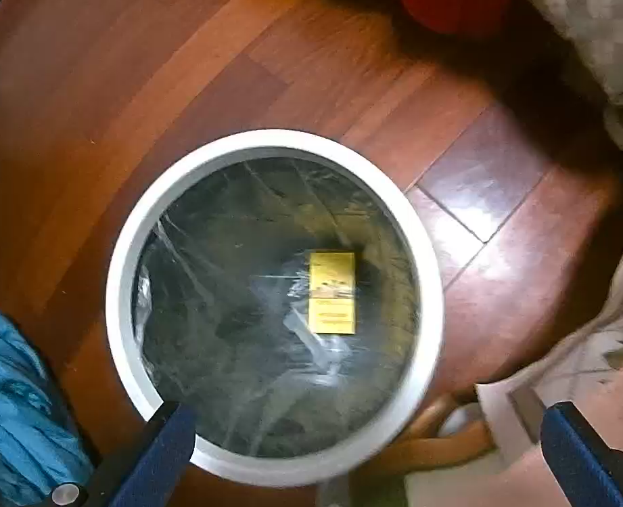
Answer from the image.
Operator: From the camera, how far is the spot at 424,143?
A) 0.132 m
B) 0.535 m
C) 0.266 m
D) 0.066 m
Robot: B
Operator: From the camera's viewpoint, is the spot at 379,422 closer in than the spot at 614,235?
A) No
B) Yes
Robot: B
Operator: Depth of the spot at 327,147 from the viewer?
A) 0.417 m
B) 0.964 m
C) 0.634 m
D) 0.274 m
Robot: D
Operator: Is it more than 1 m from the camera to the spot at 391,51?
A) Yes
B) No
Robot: B
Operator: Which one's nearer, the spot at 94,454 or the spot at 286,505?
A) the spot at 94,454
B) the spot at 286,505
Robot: B
